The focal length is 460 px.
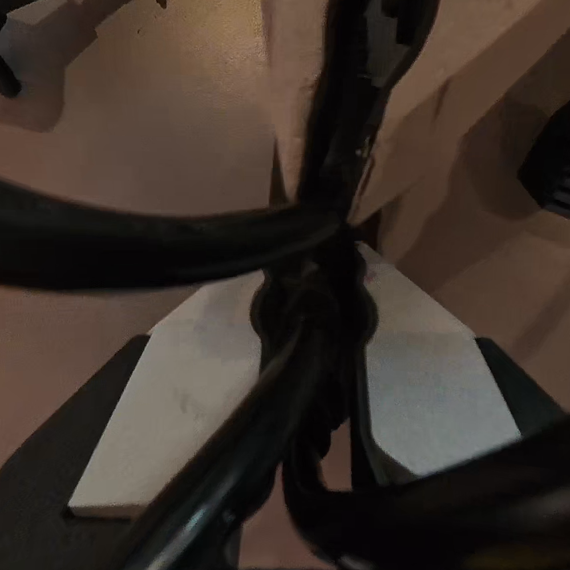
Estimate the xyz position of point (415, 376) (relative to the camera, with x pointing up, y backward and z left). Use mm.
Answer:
(-17, -83, -24)

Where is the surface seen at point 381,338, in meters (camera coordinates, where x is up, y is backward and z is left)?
(-0.011, -0.093, -0.020)

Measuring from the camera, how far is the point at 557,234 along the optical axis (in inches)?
6.69

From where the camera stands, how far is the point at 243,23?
0.169 meters

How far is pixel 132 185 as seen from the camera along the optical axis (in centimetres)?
18.2

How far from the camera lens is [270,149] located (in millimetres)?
175

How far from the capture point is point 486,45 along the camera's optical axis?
0.065 metres

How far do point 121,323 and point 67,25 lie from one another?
0.112 meters

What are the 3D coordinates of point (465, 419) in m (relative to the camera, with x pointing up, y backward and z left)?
(-0.022, -0.075, -0.030)

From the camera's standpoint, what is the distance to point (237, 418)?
7.6cm

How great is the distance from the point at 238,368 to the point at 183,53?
13.5 cm

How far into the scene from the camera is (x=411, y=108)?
0.237ft

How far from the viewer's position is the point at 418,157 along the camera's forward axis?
0.080m

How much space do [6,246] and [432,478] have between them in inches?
1.96

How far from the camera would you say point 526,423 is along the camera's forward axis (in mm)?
73
